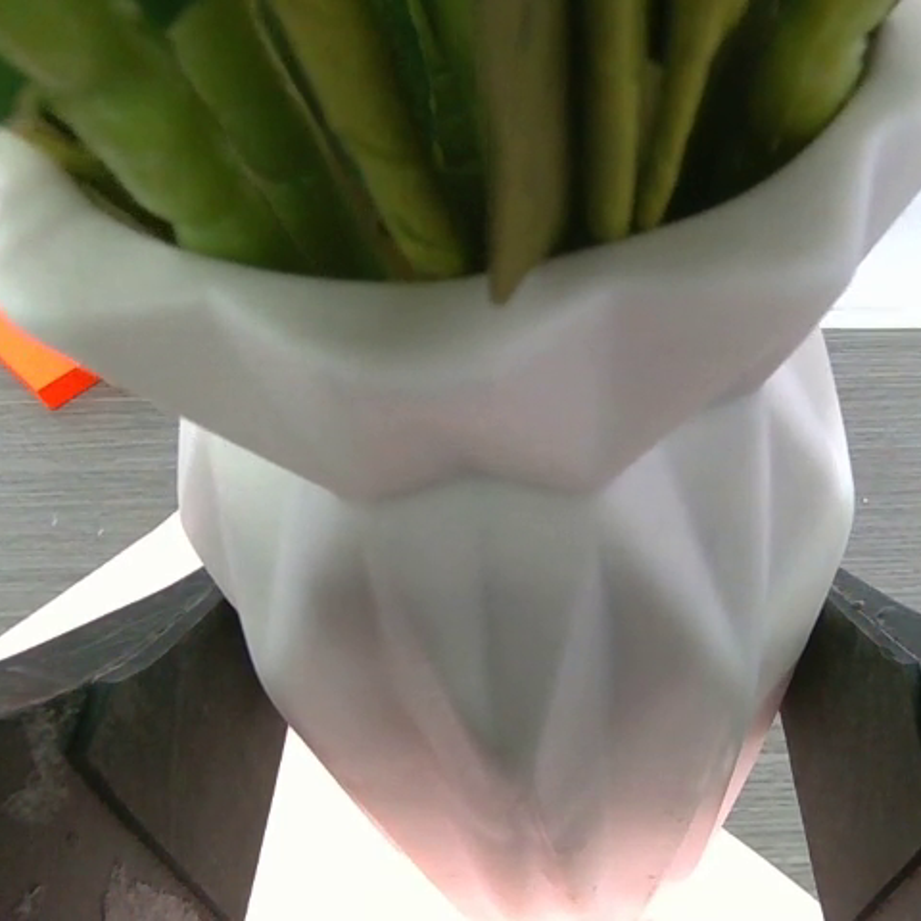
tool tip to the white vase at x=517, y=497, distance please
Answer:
roughly 8.0 centimetres
